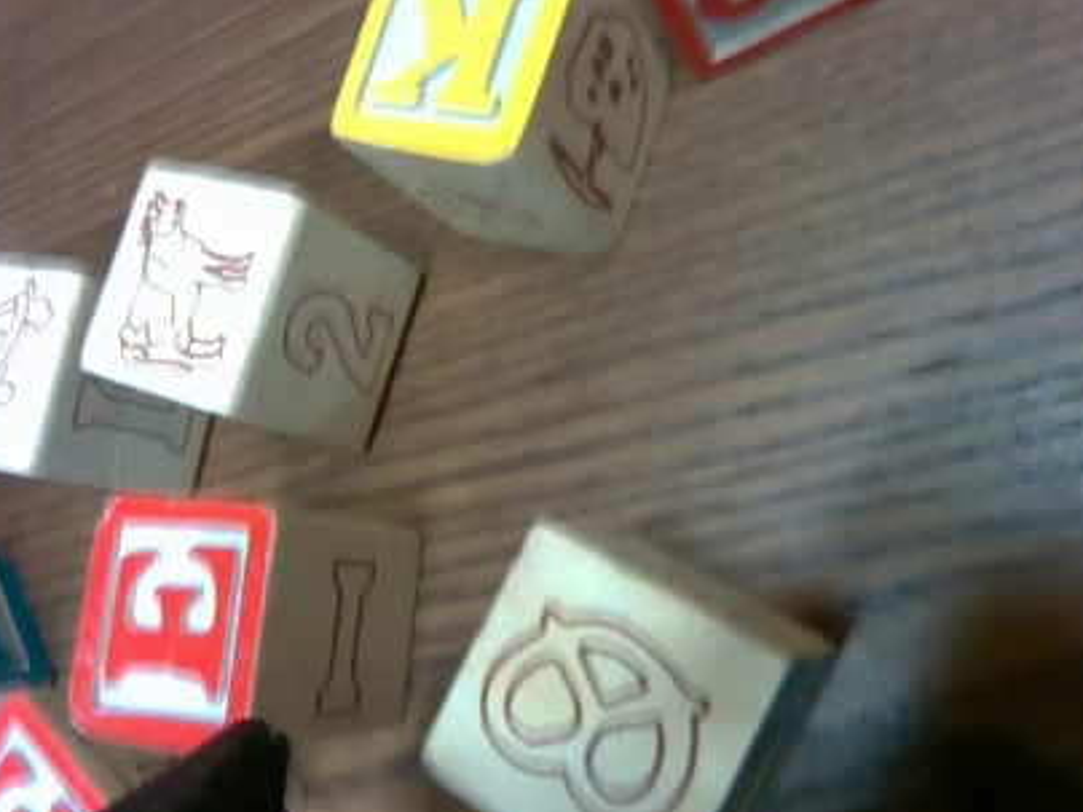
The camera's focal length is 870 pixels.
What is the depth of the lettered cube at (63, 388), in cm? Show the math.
True size ~ 2.9 cm
Endpoints: (46, 477), (86, 277)
Size in the image = sqrt((86 - 46)**2 + (477 - 277)**2) = 204 px
Depth = focal length * true size / size in the image = 870 * 2.9 / 204 = 12.4 cm
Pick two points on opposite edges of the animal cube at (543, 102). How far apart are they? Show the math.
True size ~ 4.1 cm
Endpoints: (358, 43), (652, 137)
Size in the image = sqrt((652 - 358)**2 + (137 - 43)**2) = 309 px
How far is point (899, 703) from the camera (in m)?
0.10
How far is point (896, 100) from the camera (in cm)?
11.6
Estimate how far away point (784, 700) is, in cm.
8.6
